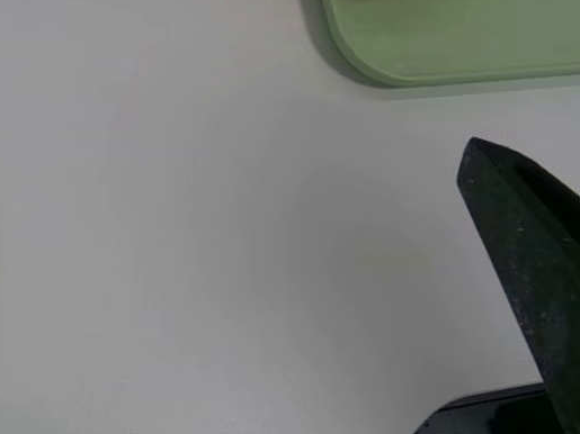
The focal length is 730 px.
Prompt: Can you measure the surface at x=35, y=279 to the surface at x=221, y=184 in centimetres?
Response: approx. 9.1 centimeters

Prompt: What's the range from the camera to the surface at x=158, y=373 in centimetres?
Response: approx. 29.0 centimeters

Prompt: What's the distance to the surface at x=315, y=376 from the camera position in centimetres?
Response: approx. 31.4 centimeters

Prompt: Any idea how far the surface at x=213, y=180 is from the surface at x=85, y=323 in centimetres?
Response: approx. 8.4 centimeters

